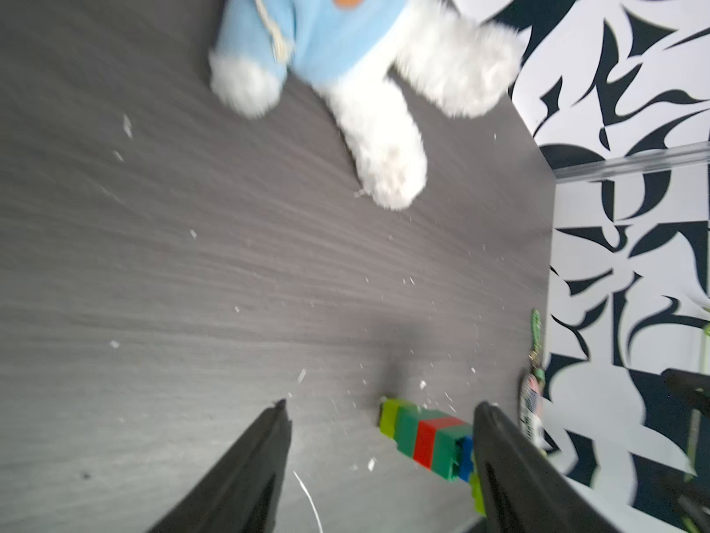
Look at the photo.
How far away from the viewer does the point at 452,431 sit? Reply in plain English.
Looking through the camera, the point at 452,431 is about 262mm away.
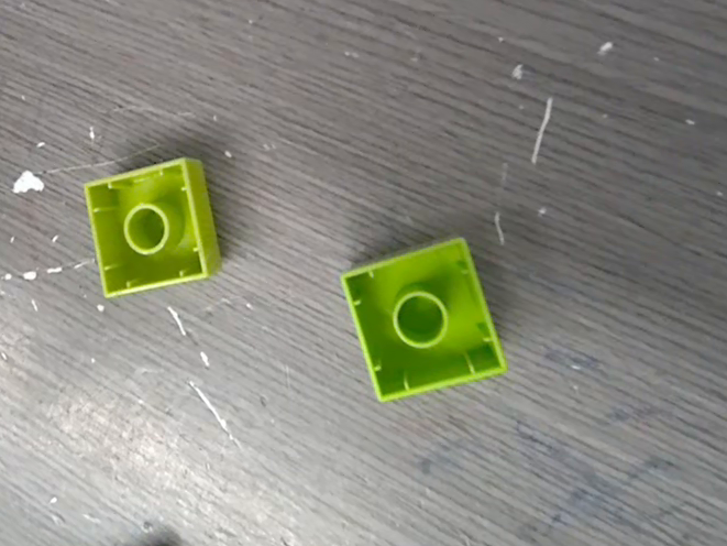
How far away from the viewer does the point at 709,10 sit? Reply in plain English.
Looking through the camera, the point at 709,10 is about 210mm away.
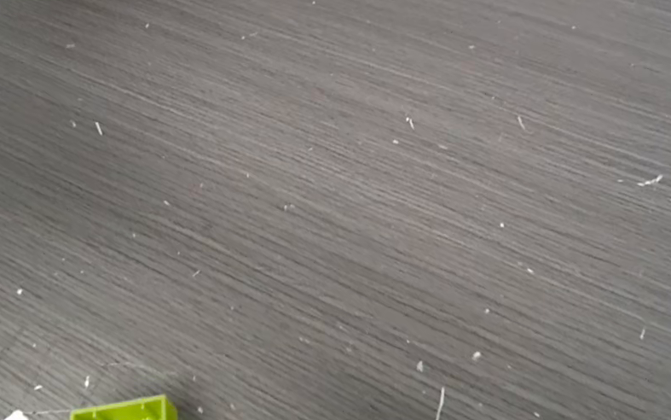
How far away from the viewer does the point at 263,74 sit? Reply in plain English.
Looking through the camera, the point at 263,74 is about 288mm away.
